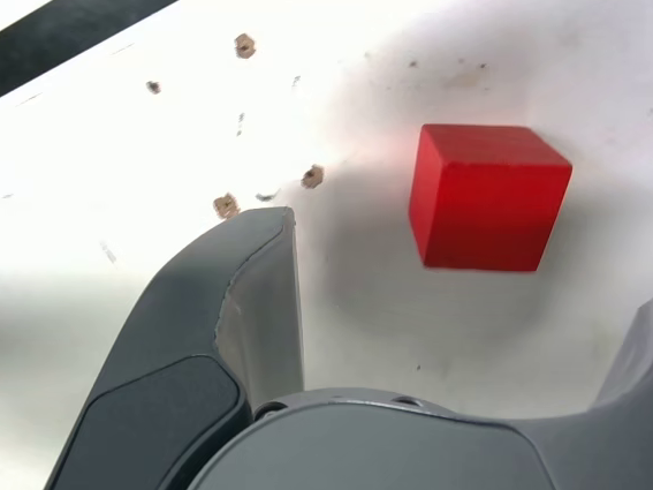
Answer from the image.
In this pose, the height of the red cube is 41 millimeters.
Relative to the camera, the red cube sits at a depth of 140 millimeters.
